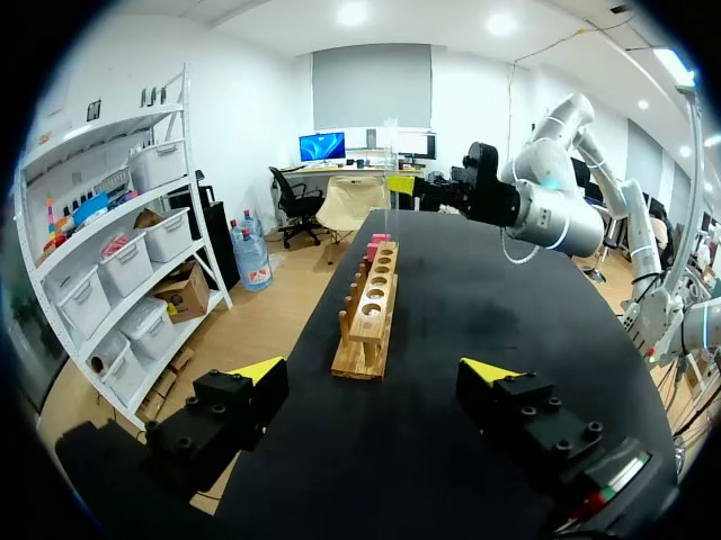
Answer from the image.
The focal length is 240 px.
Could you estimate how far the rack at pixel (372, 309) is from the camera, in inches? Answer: 11.4 in, roughly.
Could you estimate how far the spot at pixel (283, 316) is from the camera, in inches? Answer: 58.9 in, roughly.
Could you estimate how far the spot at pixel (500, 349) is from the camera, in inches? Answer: 12.4 in, roughly.
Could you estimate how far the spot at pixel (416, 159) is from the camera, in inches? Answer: 109.2 in, roughly.
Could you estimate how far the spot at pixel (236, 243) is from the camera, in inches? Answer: 63.6 in, roughly.
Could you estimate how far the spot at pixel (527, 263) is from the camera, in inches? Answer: 21.8 in, roughly.
